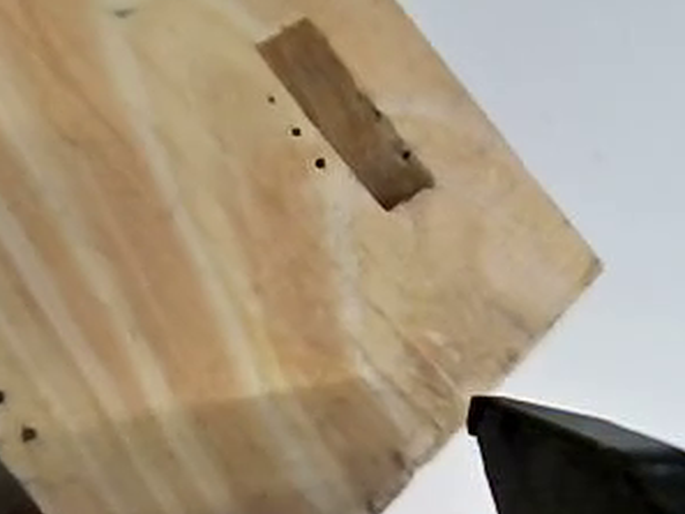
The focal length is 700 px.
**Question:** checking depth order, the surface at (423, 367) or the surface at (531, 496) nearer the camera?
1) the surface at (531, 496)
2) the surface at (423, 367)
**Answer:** 1

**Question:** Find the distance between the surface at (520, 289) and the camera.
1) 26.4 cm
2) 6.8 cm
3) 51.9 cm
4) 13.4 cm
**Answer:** 4

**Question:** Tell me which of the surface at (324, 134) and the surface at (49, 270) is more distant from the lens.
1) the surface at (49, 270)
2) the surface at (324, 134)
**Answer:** 2

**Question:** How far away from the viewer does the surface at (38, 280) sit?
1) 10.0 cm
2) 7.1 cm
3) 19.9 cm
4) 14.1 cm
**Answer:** 1

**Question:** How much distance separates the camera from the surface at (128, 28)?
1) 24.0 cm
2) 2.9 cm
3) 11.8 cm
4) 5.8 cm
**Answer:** 3

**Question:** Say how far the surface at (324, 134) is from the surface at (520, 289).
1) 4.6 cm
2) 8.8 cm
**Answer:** 1

